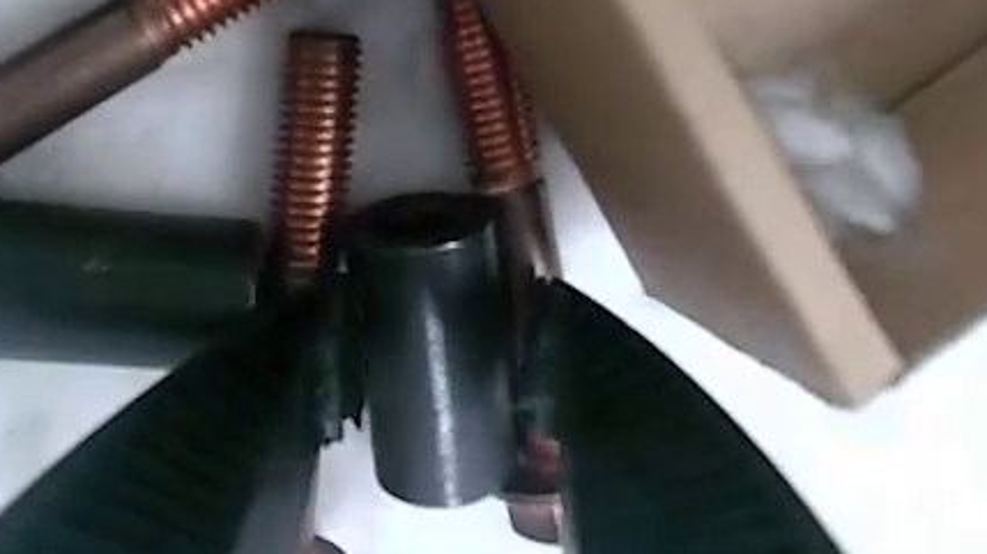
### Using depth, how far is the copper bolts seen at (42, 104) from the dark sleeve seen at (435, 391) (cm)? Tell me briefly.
Around 5.2 centimeters, point to point.

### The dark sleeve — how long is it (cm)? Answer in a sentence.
I make the dark sleeve about 3.6 centimeters.

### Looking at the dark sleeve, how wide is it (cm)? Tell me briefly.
Around 1.7 centimeters, I'd say.

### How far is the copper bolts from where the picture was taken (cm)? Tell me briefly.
10.5 centimeters, roughly.

